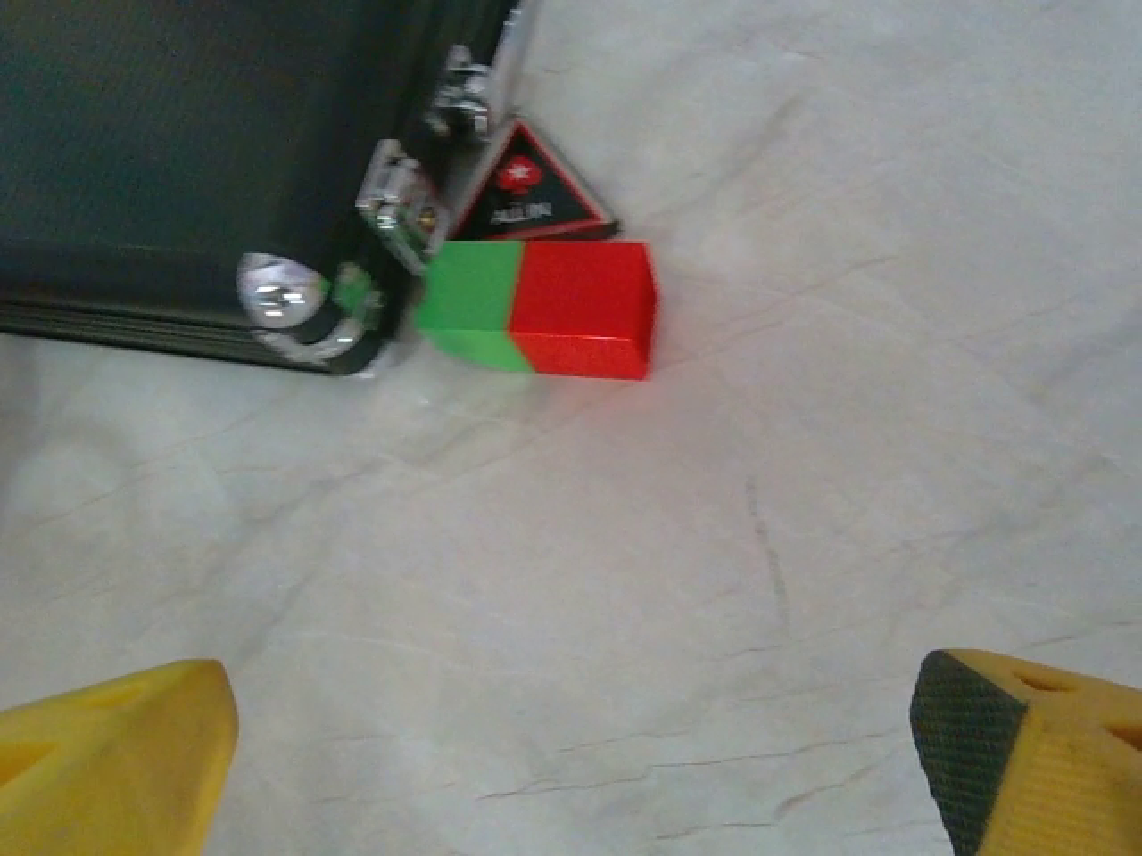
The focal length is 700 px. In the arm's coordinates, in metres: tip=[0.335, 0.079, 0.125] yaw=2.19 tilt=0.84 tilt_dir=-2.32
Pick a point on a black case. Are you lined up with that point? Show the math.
Black case: at (163, 161)
Going straight down, the gripper lands at: (662, 692)
Offset right in the picture ≈ -0.132 m
Offset up in the picture ≈ 0.152 m
Picture right, in the arm's axes = (cos(yaw), sin(yaw)) = (cos(2.19), sin(2.19)) = (-0.580, 0.814)
Picture up, in the arm's axes = (-sin(yaw), cos(yaw)) = (-0.814, -0.580)
Move = offset right · picture right + offset up · picture up = -0.132 · (-0.580, 0.814) + 0.152 · (-0.814, -0.580) = (-0.047, -0.196) m
Target = tip + move = (0.335, 0.079) + (-0.047, -0.196) = (0.288, -0.117) m
Length of the move = √((-0.047)² + (-0.196)²) = 0.202 m
Lined up (within 0.02 m)? 0.202 ≥ 0.02, so no
